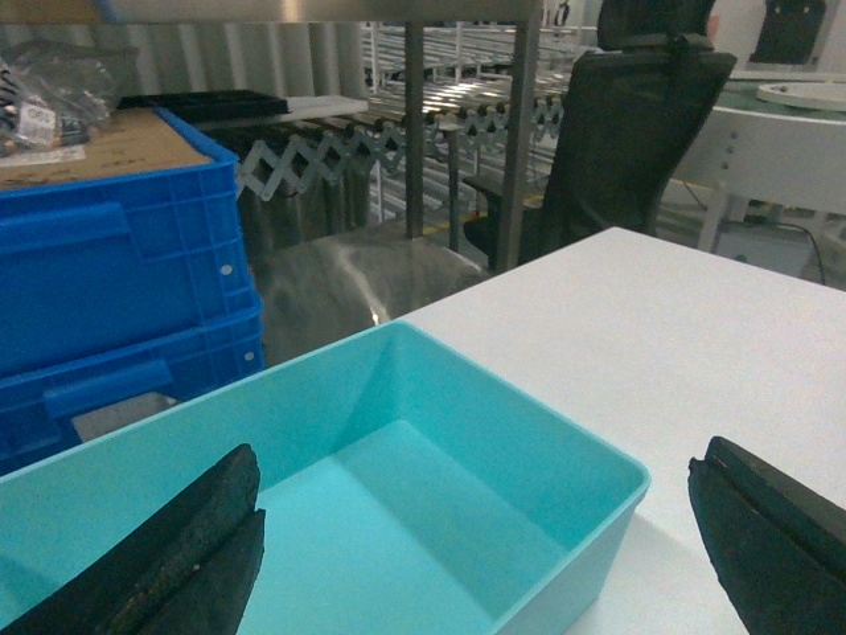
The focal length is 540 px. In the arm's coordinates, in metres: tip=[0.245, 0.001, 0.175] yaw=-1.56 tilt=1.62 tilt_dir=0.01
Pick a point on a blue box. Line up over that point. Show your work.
Blue box: at (436, 503)
Going straight down, the gripper lands: below the image
Gap right in the image ≈ -0.008 m
Gap up in the image ≈ 0.215 m
Image right, in the arm's axes = (cos(yaw), sin(yaw)) = (cos(-1.56), sin(-1.56)) = (0.011, -1.000)
Image up, in the arm's axes = (-sin(yaw), cos(yaw)) = (1.000, 0.011)
Move = gap right * image right + gap up * image up = -0.008 * (0.011, -1.000) + 0.215 * (1.000, 0.011) = (0.215, 0.010) m
Target = tip + move = (0.245, 0.001) + (0.215, 0.010) = (0.460, 0.011) m
Length of the move = sqrt(0.215^2 + 0.010^2) = 0.215 m
Lined up to begin with (within 0.02 m)? 0.215 >= 0.02, so no
